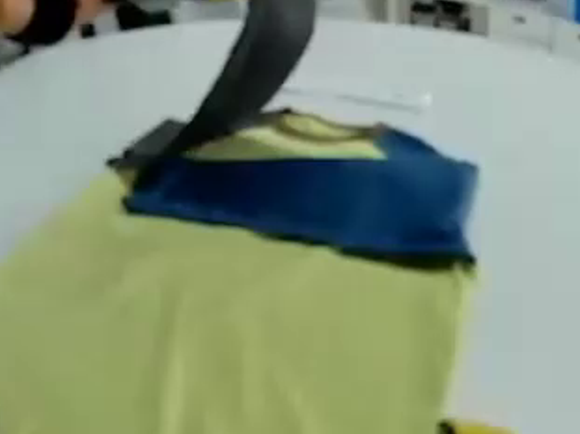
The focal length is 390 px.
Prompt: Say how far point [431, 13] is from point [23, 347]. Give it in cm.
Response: 464 cm

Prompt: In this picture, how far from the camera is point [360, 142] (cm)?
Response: 40 cm

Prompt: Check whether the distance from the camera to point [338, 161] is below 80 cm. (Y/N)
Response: Y

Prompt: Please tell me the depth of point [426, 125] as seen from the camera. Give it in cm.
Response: 43 cm

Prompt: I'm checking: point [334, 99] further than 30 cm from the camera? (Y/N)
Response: Y

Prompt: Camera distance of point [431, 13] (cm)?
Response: 377 cm

